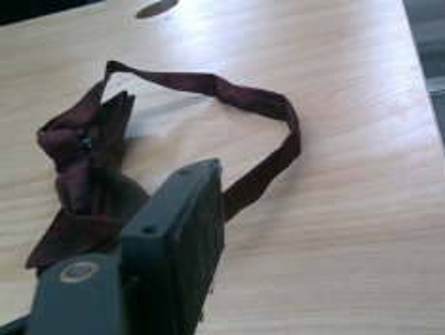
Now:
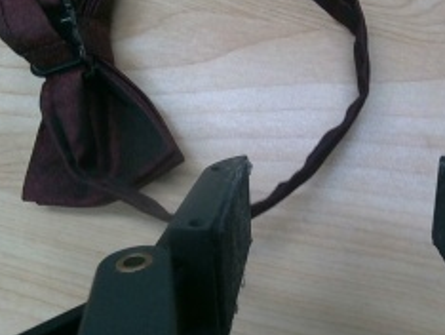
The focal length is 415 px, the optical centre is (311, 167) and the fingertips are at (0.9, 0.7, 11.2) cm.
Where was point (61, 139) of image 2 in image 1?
[66, 199]
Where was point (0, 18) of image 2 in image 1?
[43, 137]
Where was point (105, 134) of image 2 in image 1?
[101, 207]
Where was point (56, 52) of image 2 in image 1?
[74, 151]
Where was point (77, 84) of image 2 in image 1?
[84, 167]
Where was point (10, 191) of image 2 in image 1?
[17, 281]
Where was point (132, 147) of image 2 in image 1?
[120, 210]
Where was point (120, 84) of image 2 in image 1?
[116, 176]
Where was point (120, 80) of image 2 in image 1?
[117, 175]
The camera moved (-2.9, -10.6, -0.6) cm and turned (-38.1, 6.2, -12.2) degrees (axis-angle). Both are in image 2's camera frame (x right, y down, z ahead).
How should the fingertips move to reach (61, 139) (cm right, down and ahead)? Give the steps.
Same point in image 1: (66, 199)
Lens distortion: small
With the camera's turn undone = (66, 199) rotated by (38.1, -6.2, 12.2) degrees = (-44, -207)
Disparity in y = -207 - 139 = -346 px
Pixels from centre = -207 - 167 = -374 px
Depth = (focal length * move down - pixels from centre * move ahead) / disparity = (415 * (-10.6) - (-374) * (-0.6)) / (-346) = (-4399 - 224.4) / (-346) = -4623.4 / (-346) = 13.4 cm
Right of the camera = (x - centre x) * depth / focal length = (61 - 311) * 13.4 / 415 = -8.1 cm
Down from the camera = (y - centre y) * depth / focal length = (139 - 167) * 13.4 / 415 = -0.9 cm
Offset = (right, down, depth) - fingertips = (-8.1, -0.9, 13.4) - (0.9, 0.7, 11.2) = (-9.0, -1.6, 2.2) cm
Between the fingers? no
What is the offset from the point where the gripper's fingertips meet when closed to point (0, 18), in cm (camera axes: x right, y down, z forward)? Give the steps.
Same point in image 1: (43, 137)
Lens distortion: small
With the camera's turn undone = (43, 137) rotated by (38.1, -6.2, 12.2) degrees = (-112, -347)
Disparity in y = -347 - 18 = -365 px
Pixels from centre = -347 - 167 = -514 px
Depth = (focal length * move down - pixels from centre * move ahead) / disparity = (415 * (-10.6) - (-514) * (-0.6)) / (-365) = (-4399 - 308.4) / (-365) = -4707.4 / (-365) = 12.9 cm
Right of the camera = (x - centre x) * depth / focal length = (0 - 311) * 12.9 / 415 = -9.7 cm
Down from the camera = (y - centre y) * depth / focal length = (18 - 167) * 12.9 / 415 = -4.6 cm
Offset = (right, down, depth) - fingertips = (-9.7, -4.6, 12.9) - (0.9, 0.7, 11.2) = (-10.6, -5.3, 1.7) cm
Between the fingers? no
